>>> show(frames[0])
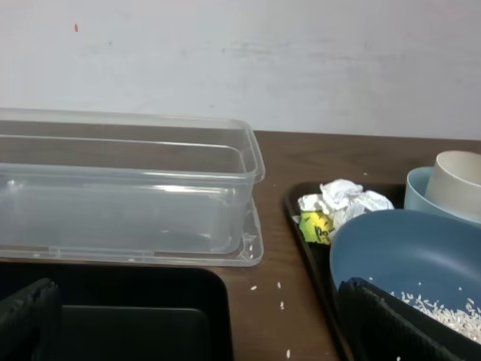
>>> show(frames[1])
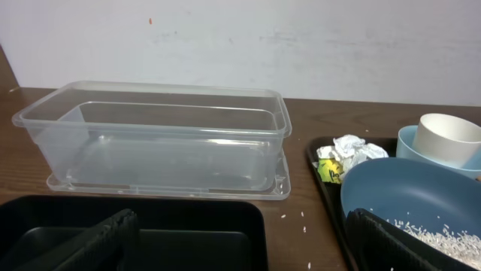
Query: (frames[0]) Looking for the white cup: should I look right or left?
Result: Right
